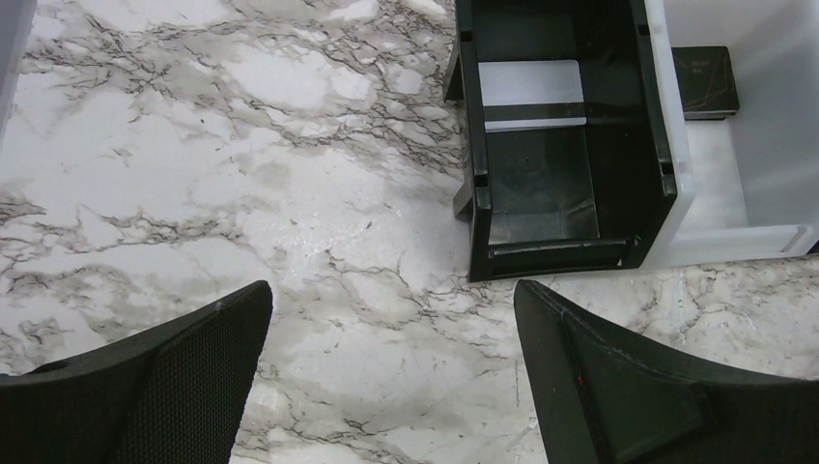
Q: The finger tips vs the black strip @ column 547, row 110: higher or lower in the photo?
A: lower
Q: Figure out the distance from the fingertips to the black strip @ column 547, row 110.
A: around 0.235 m
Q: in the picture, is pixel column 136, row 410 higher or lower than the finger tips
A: lower
